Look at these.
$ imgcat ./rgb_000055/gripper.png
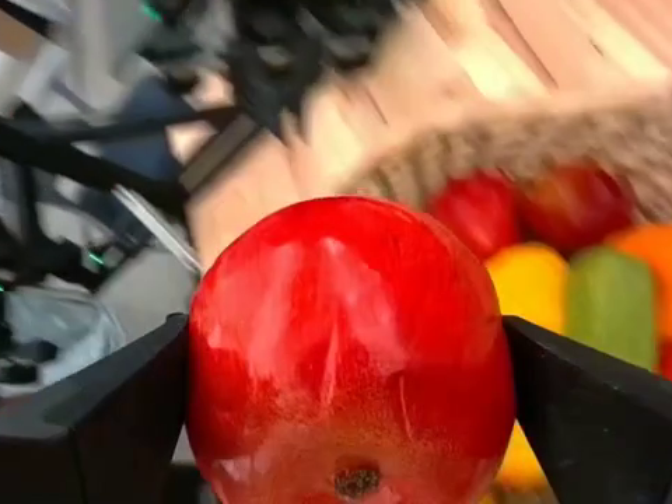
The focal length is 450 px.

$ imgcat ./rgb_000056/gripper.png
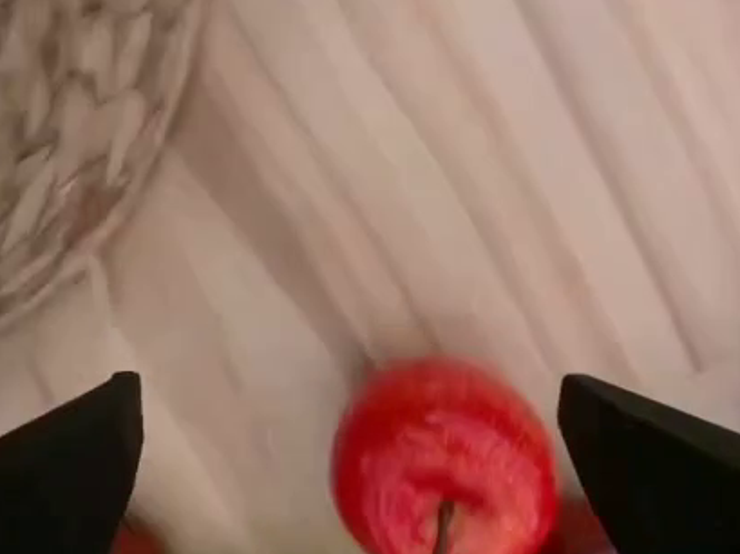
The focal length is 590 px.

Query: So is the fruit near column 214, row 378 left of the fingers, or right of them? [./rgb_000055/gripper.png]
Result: left
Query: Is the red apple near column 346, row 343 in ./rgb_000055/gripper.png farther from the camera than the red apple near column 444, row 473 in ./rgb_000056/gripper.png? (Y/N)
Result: N
